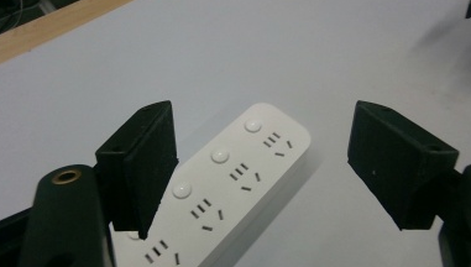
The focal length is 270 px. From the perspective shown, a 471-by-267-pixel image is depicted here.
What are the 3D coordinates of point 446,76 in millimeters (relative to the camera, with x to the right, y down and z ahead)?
(260, -69, 317)

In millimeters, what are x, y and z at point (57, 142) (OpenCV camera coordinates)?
(-183, 10, 281)

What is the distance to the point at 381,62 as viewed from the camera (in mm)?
335

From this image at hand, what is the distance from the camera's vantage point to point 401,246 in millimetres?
214

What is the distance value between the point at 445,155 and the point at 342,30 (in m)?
0.352

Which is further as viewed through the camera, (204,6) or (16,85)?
(204,6)

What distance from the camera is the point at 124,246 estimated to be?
191 mm

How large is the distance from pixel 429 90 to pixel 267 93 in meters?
0.191

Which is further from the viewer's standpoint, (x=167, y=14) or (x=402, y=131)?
(x=167, y=14)

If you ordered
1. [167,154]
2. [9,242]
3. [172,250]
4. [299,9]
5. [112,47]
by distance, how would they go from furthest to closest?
1. [299,9]
2. [112,47]
3. [172,250]
4. [167,154]
5. [9,242]

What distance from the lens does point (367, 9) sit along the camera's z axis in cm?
40.0

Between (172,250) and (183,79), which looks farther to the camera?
(183,79)

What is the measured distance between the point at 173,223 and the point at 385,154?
159 millimetres

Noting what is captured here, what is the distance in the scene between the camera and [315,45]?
0.357 meters

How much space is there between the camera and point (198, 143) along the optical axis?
27.5 centimetres

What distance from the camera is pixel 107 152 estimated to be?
0.073 metres

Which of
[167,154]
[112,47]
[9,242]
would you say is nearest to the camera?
[9,242]

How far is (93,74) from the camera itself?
1.105 feet

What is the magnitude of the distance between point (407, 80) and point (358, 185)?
6.35 inches

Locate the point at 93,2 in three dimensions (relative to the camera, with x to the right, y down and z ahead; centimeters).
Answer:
(-23.4, -21.7, 44.5)

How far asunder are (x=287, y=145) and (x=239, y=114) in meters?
0.079

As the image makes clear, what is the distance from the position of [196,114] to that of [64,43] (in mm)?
226

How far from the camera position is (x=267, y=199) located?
0.227 m
